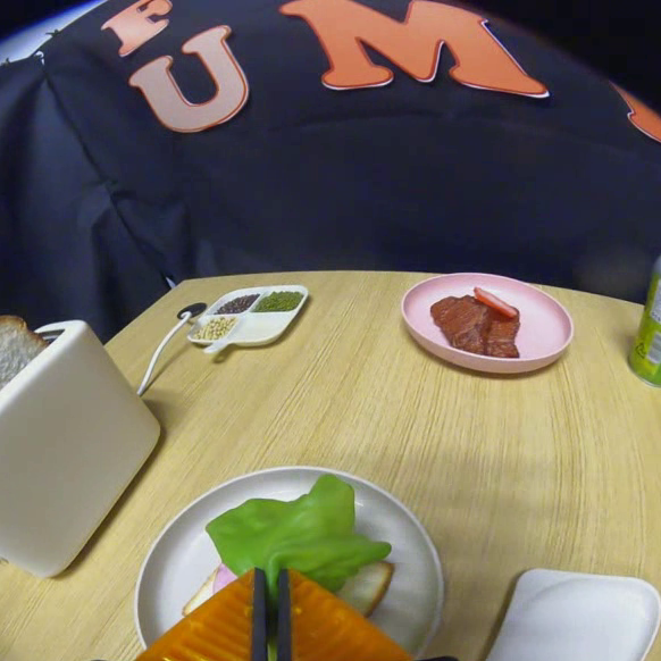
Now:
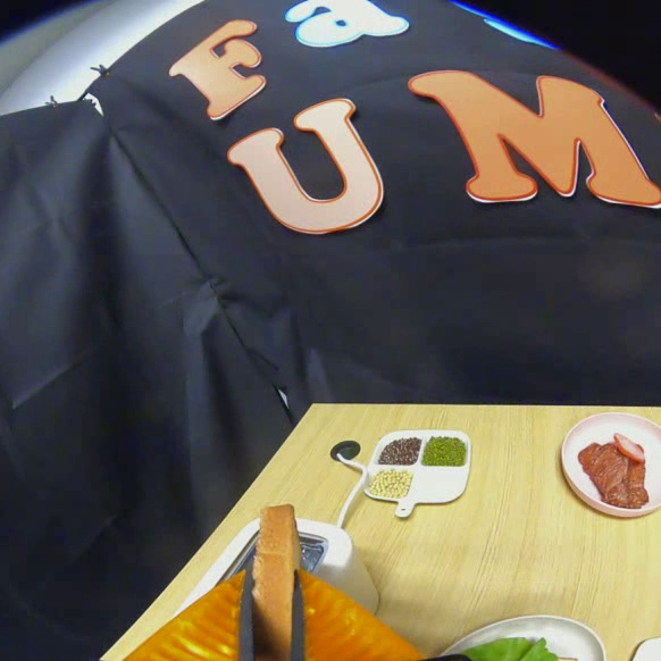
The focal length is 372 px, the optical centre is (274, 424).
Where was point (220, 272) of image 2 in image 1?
[115, 174]
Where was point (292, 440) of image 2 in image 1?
[152, 308]
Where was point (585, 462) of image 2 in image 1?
[436, 313]
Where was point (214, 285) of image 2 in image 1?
[108, 186]
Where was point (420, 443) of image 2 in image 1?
[259, 297]
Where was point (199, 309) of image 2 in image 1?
[92, 206]
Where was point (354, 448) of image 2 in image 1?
[202, 308]
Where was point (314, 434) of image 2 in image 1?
[172, 301]
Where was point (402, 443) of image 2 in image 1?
[243, 298]
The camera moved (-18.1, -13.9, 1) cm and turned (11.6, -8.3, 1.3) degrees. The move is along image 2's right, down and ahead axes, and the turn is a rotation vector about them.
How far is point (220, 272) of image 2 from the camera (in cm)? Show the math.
Match in image 1: (115, 174)
Lens distortion: too large to triangulate
Estimated depth ≈ 87.3 cm
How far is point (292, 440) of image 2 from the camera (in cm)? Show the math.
Match in image 1: (152, 308)
Lens distortion: too large to triangulate
Estimated depth ≈ 73.9 cm
